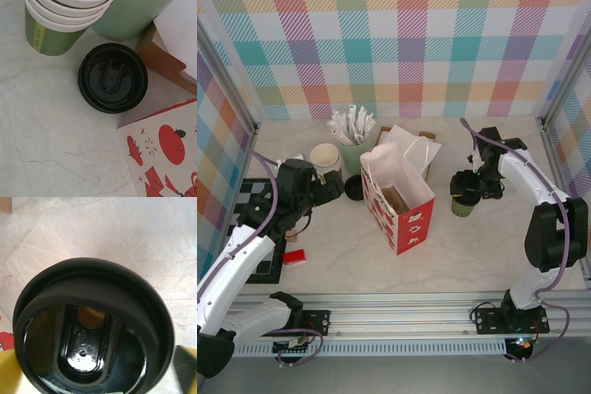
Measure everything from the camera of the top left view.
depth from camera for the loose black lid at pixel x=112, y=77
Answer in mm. about 361 mm
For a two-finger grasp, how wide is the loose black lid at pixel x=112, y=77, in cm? about 9.1 cm
